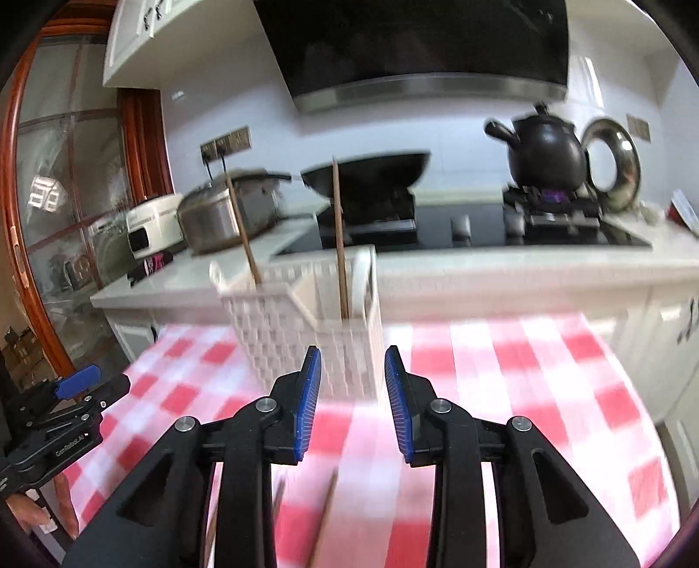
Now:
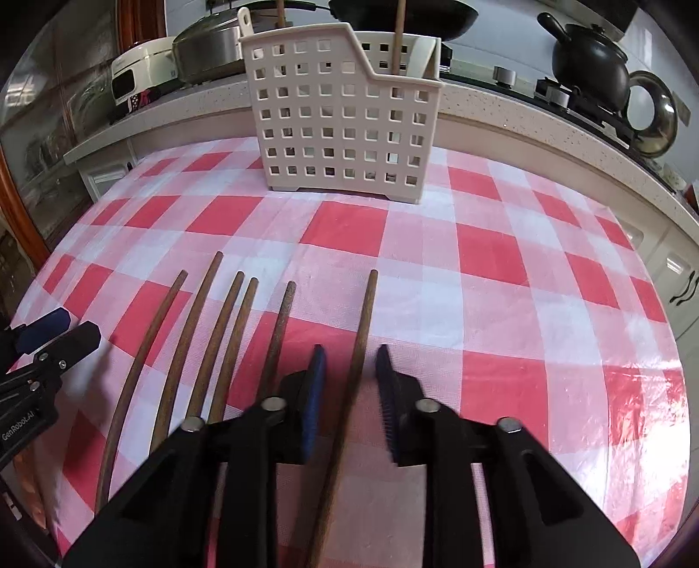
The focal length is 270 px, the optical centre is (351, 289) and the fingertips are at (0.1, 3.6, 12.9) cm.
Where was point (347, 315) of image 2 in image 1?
[317, 501]
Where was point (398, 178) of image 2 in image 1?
[356, 392]
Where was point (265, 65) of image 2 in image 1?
[241, 315]
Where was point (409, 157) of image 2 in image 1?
[359, 378]
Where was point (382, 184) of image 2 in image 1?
[346, 395]
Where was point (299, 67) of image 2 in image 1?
[265, 319]
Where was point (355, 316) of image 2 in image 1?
[322, 502]
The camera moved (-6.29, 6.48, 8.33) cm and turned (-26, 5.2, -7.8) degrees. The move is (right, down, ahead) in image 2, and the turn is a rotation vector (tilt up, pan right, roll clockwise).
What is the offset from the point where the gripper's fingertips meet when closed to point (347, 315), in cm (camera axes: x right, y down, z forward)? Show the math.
In image 1: (317, 501)
Lens distortion: too large to triangulate
Depth ~ 14.8 cm
Right of the camera = (x - centre x) * depth / focal length = (347 - 351) * 14.8 / 270 = -0.2 cm
Down from the camera = (y - centre y) * depth / focal length = (315 - 289) * 14.8 / 270 = 1.4 cm
Offset = (right, down, depth) - fingertips = (-0.2, 1.4, 14.8) - (0.1, 3.6, 12.9) = (-0.3, -2.2, 1.9) cm
Would closing now pinch that exact spot? no
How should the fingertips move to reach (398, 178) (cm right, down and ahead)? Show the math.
In image 1: (356, 392)
Lens distortion: too large to triangulate
Depth ~ 20.1 cm
Right of the camera ~ 3.8 cm
Down from the camera ~ -8.8 cm
Offset = (right, down, depth) - fingertips = (3.8, -8.8, 20.1) - (0.1, 3.6, 12.9) = (3.7, -12.4, 7.2) cm
Would closing now pinch that exact spot? no
